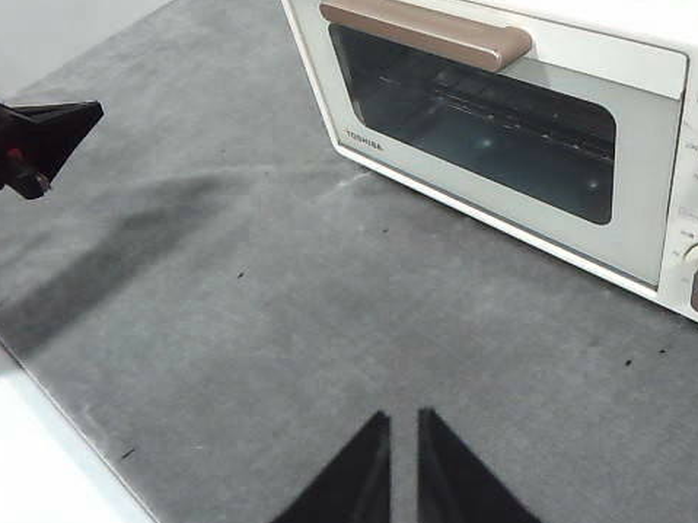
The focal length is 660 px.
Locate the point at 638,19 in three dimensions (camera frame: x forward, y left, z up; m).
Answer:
(0.287, -0.129, 0.108)

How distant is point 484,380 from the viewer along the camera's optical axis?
41.3cm

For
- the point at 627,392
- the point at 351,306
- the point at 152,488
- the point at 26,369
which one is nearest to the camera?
the point at 627,392

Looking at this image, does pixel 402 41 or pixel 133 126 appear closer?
pixel 402 41

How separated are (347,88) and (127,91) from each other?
0.374m

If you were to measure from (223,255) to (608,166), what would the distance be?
0.319 metres

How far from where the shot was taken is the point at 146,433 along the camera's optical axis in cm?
45.3

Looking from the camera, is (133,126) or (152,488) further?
(133,126)

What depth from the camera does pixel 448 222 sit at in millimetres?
513

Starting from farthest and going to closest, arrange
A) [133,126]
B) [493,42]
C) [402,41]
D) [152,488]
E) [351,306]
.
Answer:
[133,126] → [351,306] → [152,488] → [402,41] → [493,42]

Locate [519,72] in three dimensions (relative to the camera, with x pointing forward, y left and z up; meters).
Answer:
(0.348, -0.091, 0.101)

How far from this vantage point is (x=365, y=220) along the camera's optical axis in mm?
536

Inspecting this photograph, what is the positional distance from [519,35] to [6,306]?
0.470m

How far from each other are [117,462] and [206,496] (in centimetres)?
7.2

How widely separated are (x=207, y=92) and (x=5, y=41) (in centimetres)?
92.5

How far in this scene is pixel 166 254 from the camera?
570mm

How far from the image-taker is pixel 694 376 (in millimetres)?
379

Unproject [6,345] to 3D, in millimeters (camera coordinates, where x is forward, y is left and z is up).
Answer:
(543, 269, -67)

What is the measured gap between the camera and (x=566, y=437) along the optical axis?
375mm

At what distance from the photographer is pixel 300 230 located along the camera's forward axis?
0.547m

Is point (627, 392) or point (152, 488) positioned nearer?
point (627, 392)

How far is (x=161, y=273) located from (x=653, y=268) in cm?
37.8

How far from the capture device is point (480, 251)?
48.4 cm
